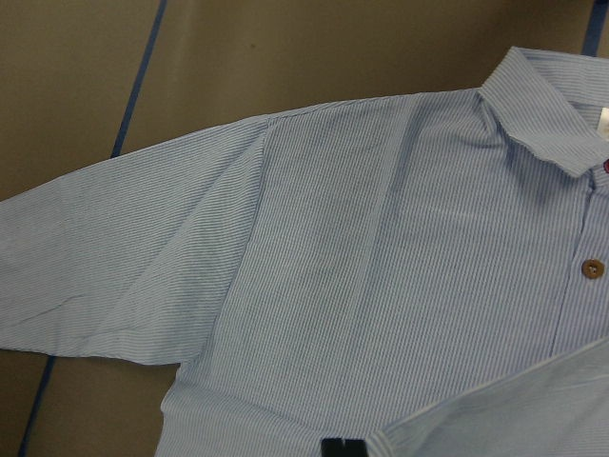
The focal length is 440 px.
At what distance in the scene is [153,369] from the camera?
389 mm

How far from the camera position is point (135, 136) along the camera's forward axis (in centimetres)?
44.0

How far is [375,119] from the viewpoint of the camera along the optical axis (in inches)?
14.28

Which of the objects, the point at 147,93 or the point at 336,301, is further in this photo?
the point at 147,93

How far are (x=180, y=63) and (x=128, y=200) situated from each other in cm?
14.5

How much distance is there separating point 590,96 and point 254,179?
0.264m

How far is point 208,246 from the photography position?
0.391 meters

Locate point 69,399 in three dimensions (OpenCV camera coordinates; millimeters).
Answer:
(-221, 161, 411)

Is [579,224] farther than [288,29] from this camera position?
No

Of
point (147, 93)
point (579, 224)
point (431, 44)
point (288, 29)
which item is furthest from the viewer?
point (147, 93)

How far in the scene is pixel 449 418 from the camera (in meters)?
0.216

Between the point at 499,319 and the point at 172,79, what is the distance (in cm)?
36.5

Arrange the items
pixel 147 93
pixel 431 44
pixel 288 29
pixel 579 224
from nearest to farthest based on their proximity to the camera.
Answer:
pixel 579 224 < pixel 431 44 < pixel 288 29 < pixel 147 93

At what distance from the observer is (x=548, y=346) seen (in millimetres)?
293

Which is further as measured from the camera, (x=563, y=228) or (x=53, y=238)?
(x=53, y=238)

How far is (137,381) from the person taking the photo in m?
0.392

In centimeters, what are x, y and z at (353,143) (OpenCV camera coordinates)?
(4.0, -7.0, 36.6)

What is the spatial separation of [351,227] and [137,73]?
11.09 inches

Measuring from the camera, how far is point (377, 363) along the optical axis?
12.89 inches

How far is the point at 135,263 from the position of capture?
41.5 cm

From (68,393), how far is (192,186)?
0.748ft

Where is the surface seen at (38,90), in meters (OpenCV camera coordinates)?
(-0.302, -0.154, 0.497)

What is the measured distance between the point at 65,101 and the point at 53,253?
0.168 metres
